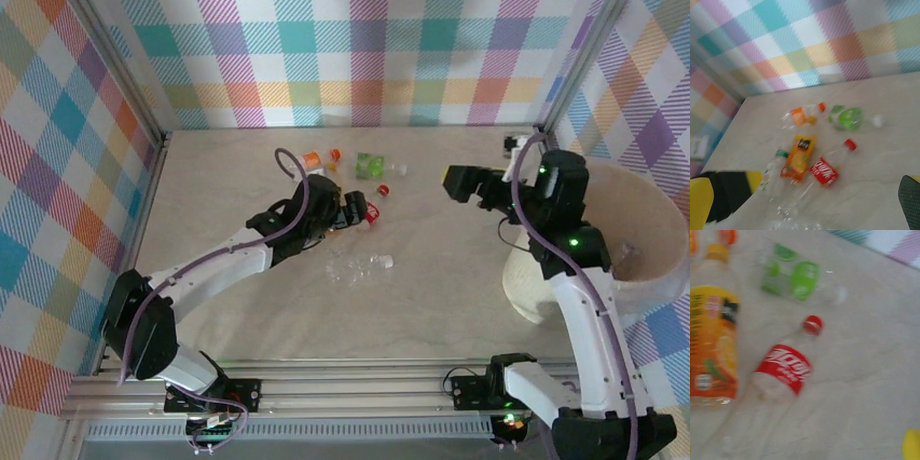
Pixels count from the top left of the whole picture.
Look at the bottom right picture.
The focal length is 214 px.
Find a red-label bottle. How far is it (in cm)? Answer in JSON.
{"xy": [784, 370], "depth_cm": 24.0}
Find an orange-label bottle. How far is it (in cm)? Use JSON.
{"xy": [706, 352], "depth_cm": 21.0}
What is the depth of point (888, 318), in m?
0.461
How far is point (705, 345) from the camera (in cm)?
21.2
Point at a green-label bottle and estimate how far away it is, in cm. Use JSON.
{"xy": [797, 278], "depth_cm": 30.8}
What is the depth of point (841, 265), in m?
0.447
